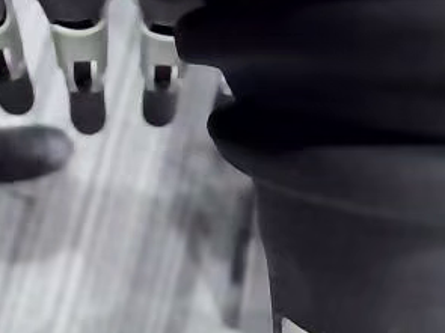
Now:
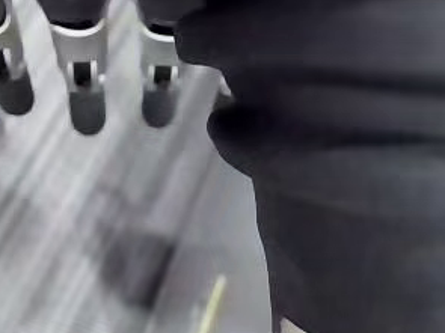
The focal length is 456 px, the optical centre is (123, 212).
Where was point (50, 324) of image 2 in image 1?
[155, 298]
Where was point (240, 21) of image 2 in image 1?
on the gripper
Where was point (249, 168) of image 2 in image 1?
on the gripper
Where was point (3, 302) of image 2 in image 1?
[109, 287]
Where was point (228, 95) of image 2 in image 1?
on the gripper
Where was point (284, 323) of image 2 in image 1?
on the gripper
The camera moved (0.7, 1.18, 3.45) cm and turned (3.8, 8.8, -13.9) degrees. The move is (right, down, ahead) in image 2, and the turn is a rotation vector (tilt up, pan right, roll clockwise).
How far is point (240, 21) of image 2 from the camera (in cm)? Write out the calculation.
Same point in image 1: it moves with the camera, so can't triangulate
Estimated depth ~ 5.2 cm
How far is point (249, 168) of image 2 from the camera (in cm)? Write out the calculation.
Same point in image 1: it moves with the camera, so can't triangulate
Estimated depth ~ 6.2 cm
